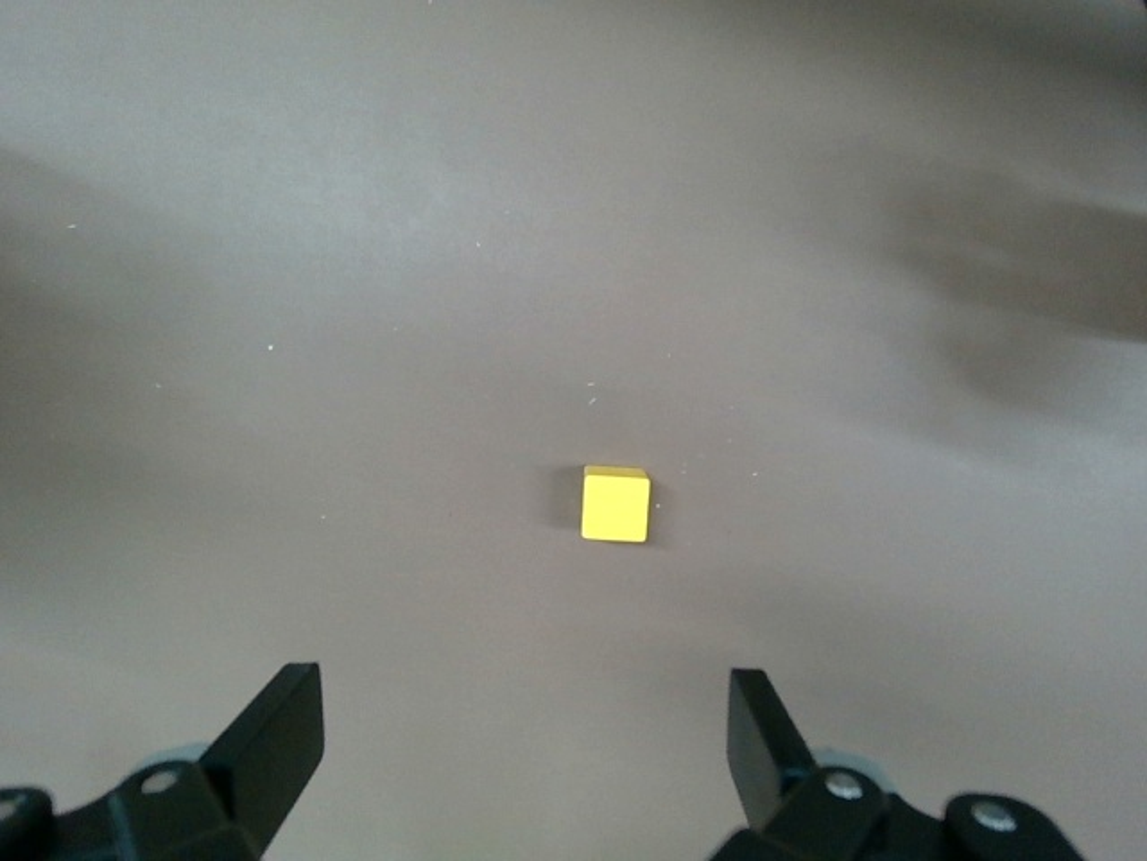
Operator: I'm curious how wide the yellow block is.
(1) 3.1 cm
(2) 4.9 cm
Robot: 2
